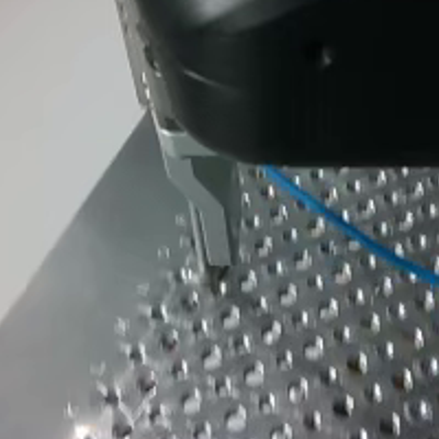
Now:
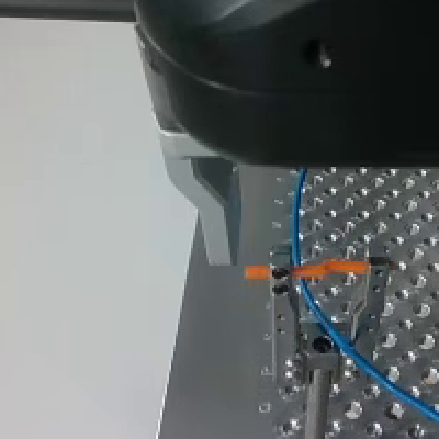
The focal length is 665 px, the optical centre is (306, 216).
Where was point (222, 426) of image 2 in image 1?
[155, 193]
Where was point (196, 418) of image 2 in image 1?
[136, 180]
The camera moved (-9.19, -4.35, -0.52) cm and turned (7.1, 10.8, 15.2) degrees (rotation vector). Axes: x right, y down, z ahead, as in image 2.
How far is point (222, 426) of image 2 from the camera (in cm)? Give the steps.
Same point in image 1: (155, 193)
Lens distortion: small
Corrected for the turn = (155, 193) rotated by (-7.1, -10.8, -15.2) degrees = (26, 337)
Parallax in x = 26 − 222 = -196 px
Pixels from centre = 26 − 306 = -280 px
Depth = (focal length × move right − pixels from centre × move ahead) / parallax = (665 × (-9.19) − (-280) × (-0.52)) / (-196) = (-6111.35 − 145.6) / (-196) = -6256.95 / (-196) = 31.9 cm
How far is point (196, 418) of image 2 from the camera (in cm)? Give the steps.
Same point in image 1: (136, 180)
Lens distortion: small
Corrected for the turn = (136, 180) rotated by (-7.1, -10.8, -15.2) degrees = (1, 329)
Parallax in x = 1 − 196 = -195 px
Pixels from centre = 1 − 306 = -305 px
Depth = (focal length × move right − pixels from centre × move ahead) / parallax = (665 × (-9.19) − (-305) × (-0.52)) / (-195) = (-6111.35 − 158.6) / (-195) = -6269.95 / (-195) = 32.2 cm
